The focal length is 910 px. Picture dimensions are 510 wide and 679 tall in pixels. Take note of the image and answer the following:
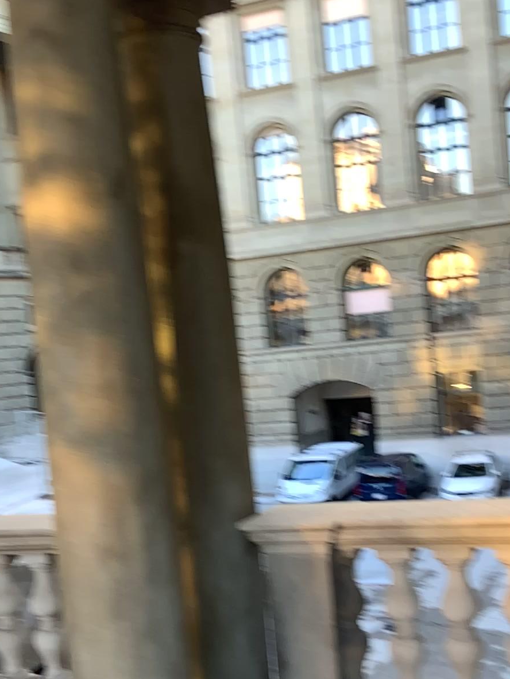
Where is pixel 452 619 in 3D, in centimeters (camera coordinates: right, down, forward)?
(73, 104, 330)

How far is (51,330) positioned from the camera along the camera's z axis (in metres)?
2.99

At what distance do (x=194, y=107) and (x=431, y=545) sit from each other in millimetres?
1942

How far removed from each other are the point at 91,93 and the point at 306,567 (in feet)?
6.01

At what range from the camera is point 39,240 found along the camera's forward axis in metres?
3.01

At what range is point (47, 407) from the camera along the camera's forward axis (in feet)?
9.91

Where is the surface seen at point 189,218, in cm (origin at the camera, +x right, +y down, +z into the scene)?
(-25, -47, 362)

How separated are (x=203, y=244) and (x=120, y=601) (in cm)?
141

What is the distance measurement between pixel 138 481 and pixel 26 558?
1.33 metres

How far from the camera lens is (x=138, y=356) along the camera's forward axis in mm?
3045

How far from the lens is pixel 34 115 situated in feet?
9.88

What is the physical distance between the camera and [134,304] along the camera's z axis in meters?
3.05

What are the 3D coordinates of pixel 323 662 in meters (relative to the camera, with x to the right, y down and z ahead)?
(0.26, 1.24, 3.43)

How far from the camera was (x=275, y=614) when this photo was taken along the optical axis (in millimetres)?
3518

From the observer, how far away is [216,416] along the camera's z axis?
11.8 ft

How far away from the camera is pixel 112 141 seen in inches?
120
